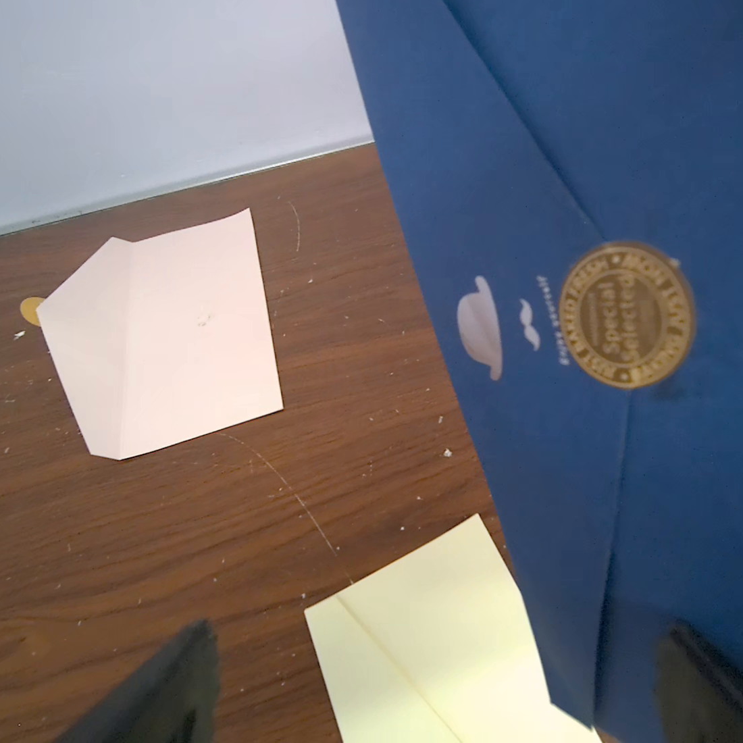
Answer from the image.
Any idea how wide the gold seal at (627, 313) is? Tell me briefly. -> The gold seal at (627, 313) is approximately 2.1 cm in width.
